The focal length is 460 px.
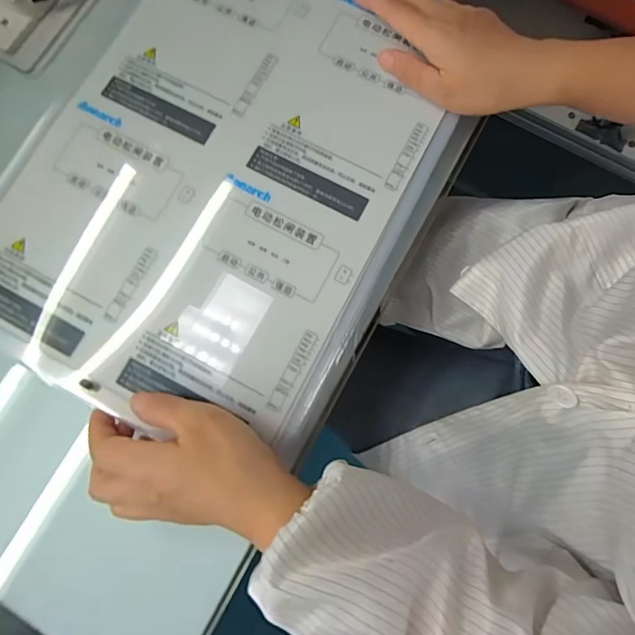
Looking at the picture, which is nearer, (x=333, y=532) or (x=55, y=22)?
(x=333, y=532)

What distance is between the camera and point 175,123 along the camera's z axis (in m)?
0.359

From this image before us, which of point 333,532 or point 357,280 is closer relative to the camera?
point 333,532

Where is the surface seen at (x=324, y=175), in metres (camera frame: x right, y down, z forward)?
(0.006, -0.110, 0.341)

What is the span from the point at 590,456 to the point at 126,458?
289 millimetres

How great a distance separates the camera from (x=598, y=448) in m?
0.280

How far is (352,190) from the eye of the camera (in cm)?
33.7

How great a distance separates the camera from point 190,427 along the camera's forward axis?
30.1 cm

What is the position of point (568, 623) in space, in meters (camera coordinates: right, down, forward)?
(0.132, 0.157, 0.246)

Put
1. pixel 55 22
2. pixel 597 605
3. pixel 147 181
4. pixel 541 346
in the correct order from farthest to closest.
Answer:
1. pixel 55 22
2. pixel 147 181
3. pixel 541 346
4. pixel 597 605

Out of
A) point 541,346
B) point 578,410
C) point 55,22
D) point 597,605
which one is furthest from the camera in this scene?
point 55,22

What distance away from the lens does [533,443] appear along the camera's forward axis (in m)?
0.335

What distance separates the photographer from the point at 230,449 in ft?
0.953

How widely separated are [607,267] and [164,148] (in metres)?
0.351

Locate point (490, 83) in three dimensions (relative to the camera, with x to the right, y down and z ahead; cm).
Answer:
(12.5, -16.9, 30.0)

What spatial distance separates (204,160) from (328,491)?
25.1 centimetres

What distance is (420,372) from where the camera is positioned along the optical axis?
1.509ft

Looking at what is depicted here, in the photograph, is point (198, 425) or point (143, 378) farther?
point (143, 378)

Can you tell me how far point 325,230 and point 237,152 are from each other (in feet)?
0.306

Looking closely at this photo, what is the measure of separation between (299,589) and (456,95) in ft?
1.054

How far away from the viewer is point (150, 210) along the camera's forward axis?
1.176ft

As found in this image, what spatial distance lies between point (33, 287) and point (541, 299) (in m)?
0.377

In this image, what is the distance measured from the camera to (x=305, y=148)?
0.345m
